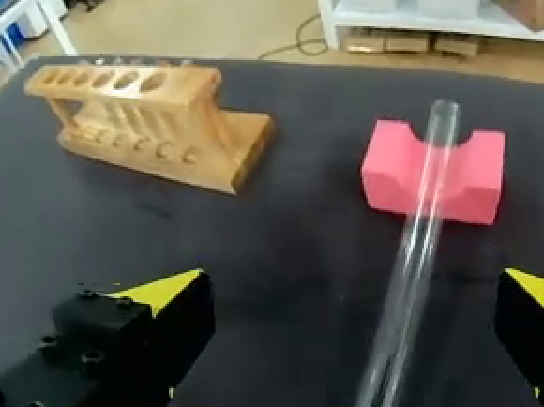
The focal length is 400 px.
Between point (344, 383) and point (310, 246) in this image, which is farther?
point (310, 246)

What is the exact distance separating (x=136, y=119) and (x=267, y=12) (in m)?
1.99

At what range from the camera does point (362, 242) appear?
0.765ft

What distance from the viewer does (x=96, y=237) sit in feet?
0.99

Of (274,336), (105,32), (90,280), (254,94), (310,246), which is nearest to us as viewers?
(274,336)

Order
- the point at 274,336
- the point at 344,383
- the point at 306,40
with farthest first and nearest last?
the point at 306,40 > the point at 274,336 > the point at 344,383

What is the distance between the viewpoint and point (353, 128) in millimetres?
289

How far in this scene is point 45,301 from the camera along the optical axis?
278mm

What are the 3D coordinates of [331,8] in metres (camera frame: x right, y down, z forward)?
(0.225, -0.817, 1.513)

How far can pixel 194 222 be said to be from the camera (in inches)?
11.08

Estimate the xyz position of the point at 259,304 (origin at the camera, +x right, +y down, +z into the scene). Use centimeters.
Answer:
(-0.9, 6.0, 23.0)

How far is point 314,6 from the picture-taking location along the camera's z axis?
1950mm

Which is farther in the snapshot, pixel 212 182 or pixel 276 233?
pixel 212 182

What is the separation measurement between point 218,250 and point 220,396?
0.10 metres

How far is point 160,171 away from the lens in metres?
0.31

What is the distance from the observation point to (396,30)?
5.087ft

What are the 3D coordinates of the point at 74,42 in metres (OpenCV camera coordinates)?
(-1.674, -1.181, 2.743)

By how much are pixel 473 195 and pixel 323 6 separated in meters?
1.55

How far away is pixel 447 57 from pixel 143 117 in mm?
1465

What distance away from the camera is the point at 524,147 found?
0.23 metres

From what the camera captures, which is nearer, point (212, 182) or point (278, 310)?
point (278, 310)

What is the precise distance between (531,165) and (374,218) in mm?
114

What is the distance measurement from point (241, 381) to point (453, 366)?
0.367 ft
